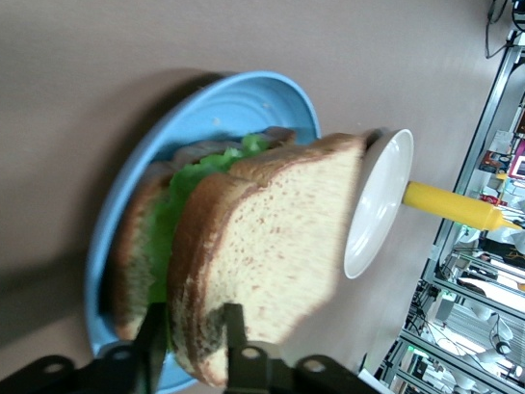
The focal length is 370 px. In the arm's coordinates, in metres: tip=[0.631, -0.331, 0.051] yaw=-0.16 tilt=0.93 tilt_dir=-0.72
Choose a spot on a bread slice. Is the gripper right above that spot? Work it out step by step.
Bread slice: at (262, 229)
Where the gripper would land: (196, 324)
Offset right in the image ≈ 0.034 m
Offset up in the image ≈ 0.037 m
Image right, in the arm's axes = (cos(yaw), sin(yaw)) = (cos(-0.16), sin(-0.16)) = (0.987, -0.159)
Image up, in the arm's axes = (-sin(yaw), cos(yaw)) = (0.159, 0.987)
Move = offset right * image right + offset up * image up = 0.034 * (0.987, -0.159) + 0.037 * (0.159, 0.987) = (0.039, 0.031) m
Target = tip + move = (0.631, -0.331) + (0.039, 0.031) = (0.670, -0.300) m
Distance to move = sqrt(0.039^2 + 0.031^2) = 0.050 m
Lined up (within 0.02 m)? 0.050 >= 0.02, so no
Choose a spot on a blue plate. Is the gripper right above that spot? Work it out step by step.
Blue plate: at (241, 104)
Where the gripper would land: (196, 324)
Offset right in the image ≈ 0.094 m
Offset up in the image ≈ 0.065 m
Image right, in the arm's axes = (cos(yaw), sin(yaw)) = (cos(-0.16), sin(-0.16)) = (0.987, -0.159)
Image up, in the arm's axes = (-sin(yaw), cos(yaw)) = (0.159, 0.987)
Move = offset right * image right + offset up * image up = 0.094 * (0.987, -0.159) + 0.065 * (0.159, 0.987) = (0.103, 0.049) m
Target = tip + move = (0.631, -0.331) + (0.103, 0.049) = (0.734, -0.282) m
Distance to move = sqrt(0.103^2 + 0.049^2) = 0.114 m
Lined up (within 0.02 m)? 0.114 >= 0.02, so no
